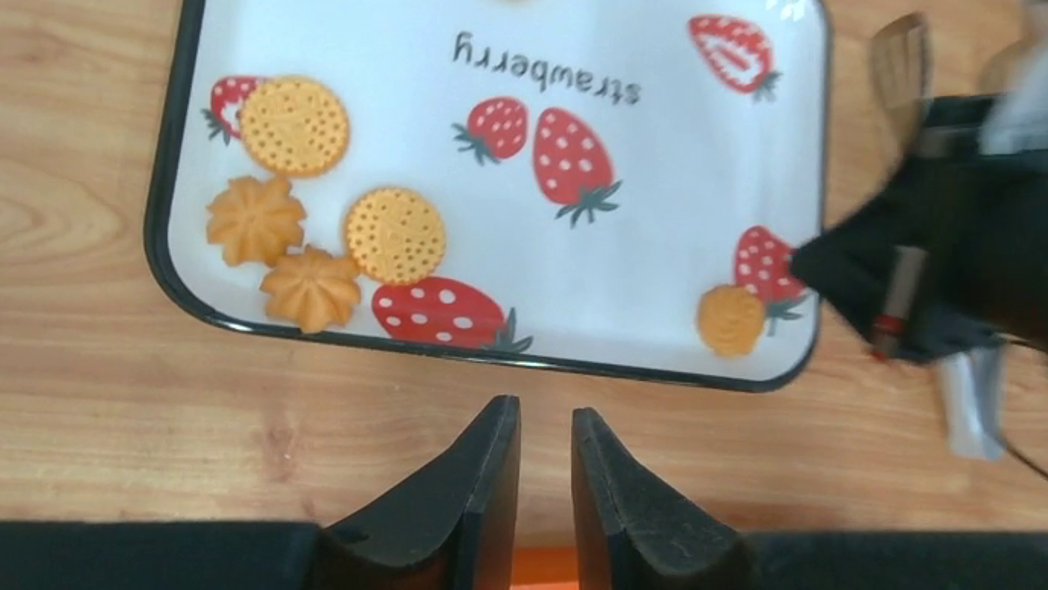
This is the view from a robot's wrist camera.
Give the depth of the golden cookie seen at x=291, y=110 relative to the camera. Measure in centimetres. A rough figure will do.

31 centimetres

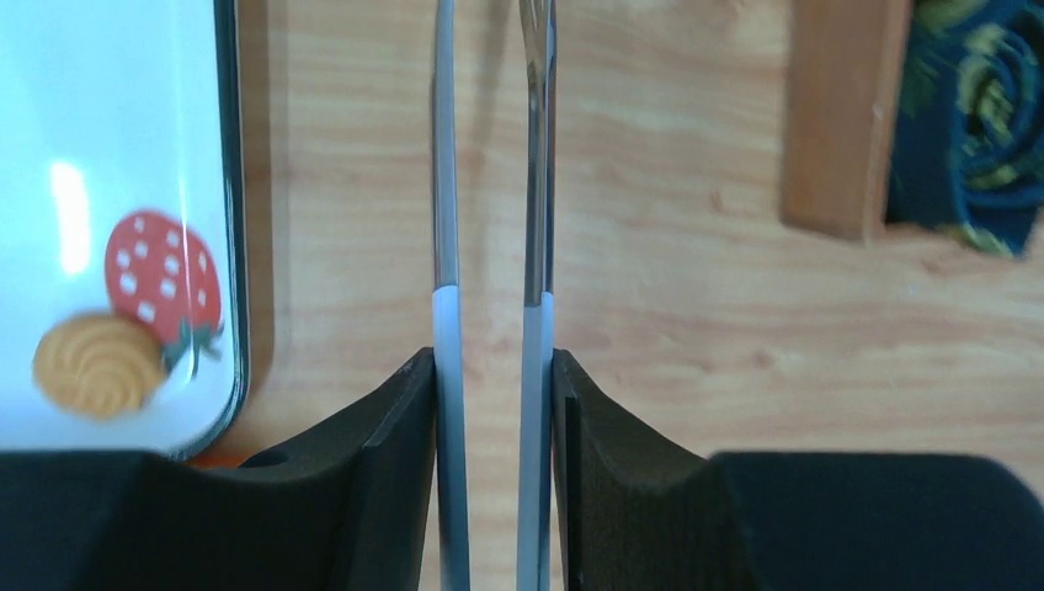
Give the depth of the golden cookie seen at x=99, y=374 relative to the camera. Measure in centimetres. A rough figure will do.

20 centimetres

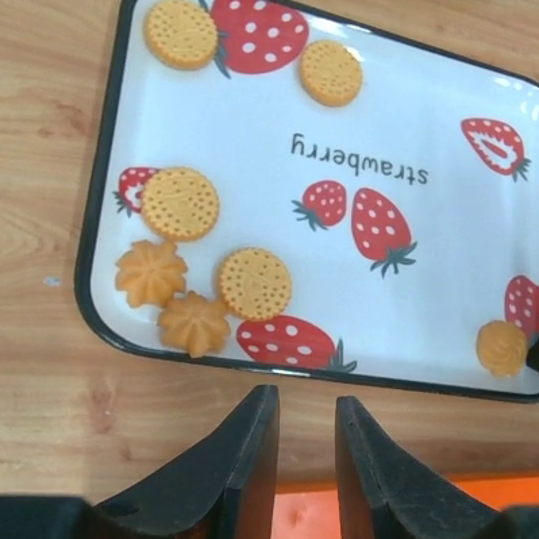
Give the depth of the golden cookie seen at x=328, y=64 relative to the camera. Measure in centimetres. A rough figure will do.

42 centimetres

